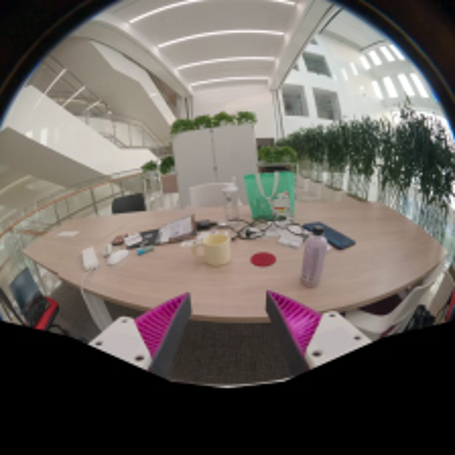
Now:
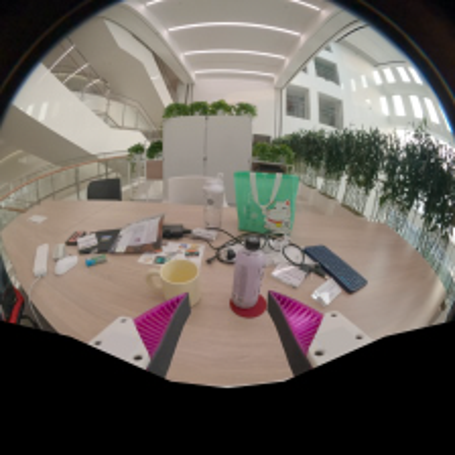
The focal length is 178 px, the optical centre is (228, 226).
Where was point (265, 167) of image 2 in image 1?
[271, 169]
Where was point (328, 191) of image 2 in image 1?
[333, 184]
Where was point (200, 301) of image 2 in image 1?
[230, 260]
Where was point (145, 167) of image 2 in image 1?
[160, 182]
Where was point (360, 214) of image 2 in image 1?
[364, 200]
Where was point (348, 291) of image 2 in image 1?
[338, 248]
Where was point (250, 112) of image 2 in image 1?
[251, 119]
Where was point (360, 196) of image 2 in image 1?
[362, 183]
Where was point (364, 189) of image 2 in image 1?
[365, 176]
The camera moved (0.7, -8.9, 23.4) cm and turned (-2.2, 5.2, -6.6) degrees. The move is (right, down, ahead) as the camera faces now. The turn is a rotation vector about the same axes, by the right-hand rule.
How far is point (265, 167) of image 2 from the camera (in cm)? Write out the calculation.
Match in image 1: (271, 169)
Lens distortion: small
Corrected for the turn = (271, 169) rotated by (2.2, -5.2, 6.6) degrees = (261, 167)
Parallax in x = 261 - 265 = -4 px, too small to triangulate
Depth by eye ≈ 291.0 cm
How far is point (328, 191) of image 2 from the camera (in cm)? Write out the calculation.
Match in image 1: (333, 184)
Lens distortion: too large to triangulate
Depth by eye ≈ 346.0 cm
